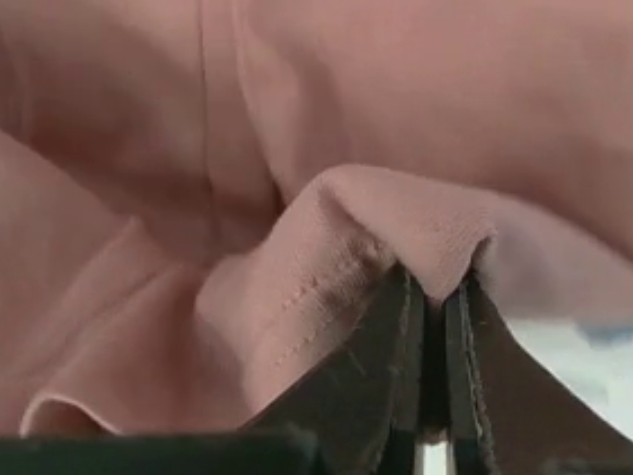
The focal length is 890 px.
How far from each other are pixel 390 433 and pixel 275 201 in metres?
0.14

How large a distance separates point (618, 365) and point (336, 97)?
0.10 m

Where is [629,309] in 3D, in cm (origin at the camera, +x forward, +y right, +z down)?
(19.1, 7.0, 1.6)

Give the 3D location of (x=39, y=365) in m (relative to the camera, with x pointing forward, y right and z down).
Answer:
(0.180, -0.052, 0.024)

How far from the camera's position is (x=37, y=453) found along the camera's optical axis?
3.6 cm

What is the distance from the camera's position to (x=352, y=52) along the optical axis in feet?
0.63

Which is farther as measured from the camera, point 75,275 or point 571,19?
point 75,275

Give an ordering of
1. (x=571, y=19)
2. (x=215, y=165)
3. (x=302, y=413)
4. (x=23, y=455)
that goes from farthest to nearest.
(x=215, y=165)
(x=571, y=19)
(x=302, y=413)
(x=23, y=455)

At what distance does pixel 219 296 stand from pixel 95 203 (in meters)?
0.04

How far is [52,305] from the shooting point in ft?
0.61

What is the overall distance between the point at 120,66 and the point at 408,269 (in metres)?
0.11

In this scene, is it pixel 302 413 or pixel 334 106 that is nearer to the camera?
pixel 302 413

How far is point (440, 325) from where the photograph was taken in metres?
0.12

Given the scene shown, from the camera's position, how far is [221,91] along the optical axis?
0.21m

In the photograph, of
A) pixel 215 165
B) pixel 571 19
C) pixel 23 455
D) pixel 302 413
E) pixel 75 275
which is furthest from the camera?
pixel 215 165

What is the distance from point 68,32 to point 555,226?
0.422ft

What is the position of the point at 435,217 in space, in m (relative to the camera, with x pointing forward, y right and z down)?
(0.139, 0.019, -0.003)

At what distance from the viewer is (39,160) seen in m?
0.20

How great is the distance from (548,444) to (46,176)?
144mm

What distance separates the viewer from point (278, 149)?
20.6cm

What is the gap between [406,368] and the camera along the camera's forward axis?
0.328ft

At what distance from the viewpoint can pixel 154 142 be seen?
0.738 ft

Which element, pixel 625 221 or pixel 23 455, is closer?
pixel 23 455
